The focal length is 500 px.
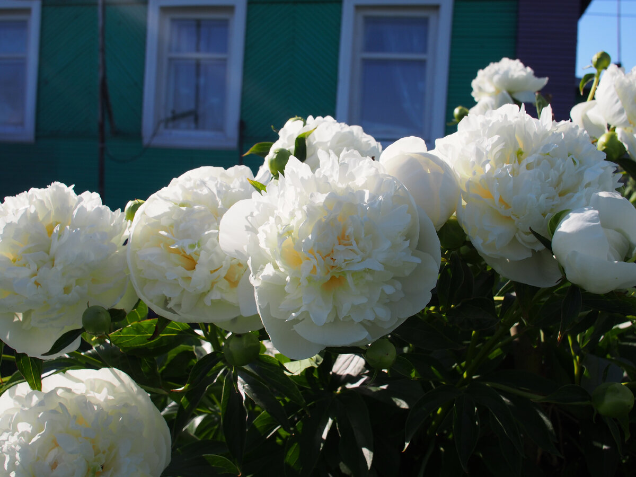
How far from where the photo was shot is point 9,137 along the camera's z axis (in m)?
5.10

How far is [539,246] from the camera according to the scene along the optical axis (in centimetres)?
47

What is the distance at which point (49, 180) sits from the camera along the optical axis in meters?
5.01

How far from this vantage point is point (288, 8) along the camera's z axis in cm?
468

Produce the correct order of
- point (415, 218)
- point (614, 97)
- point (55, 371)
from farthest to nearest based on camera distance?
point (614, 97)
point (55, 371)
point (415, 218)

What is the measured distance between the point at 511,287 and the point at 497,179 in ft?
0.82

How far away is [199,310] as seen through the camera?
461 millimetres

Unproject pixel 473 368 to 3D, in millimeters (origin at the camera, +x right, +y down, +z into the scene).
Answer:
(198, 165, 639)

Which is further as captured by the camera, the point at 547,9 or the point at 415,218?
the point at 547,9

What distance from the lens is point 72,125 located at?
5043 mm

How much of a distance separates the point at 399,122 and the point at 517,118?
450 cm

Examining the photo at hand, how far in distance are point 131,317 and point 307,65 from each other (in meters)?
4.40

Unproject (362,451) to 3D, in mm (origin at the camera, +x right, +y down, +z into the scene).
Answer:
(51, 245, 579)

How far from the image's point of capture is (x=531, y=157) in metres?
0.49

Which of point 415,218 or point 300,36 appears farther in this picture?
point 300,36

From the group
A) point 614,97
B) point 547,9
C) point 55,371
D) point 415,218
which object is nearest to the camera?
point 415,218

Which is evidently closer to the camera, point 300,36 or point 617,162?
point 617,162

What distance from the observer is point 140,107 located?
4.96 m

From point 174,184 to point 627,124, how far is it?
2.05 ft

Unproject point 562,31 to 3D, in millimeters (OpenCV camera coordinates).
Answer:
(2138, -1809, 4395)

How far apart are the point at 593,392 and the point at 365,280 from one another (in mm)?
317

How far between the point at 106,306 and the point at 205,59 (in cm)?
506

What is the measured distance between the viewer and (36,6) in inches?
197
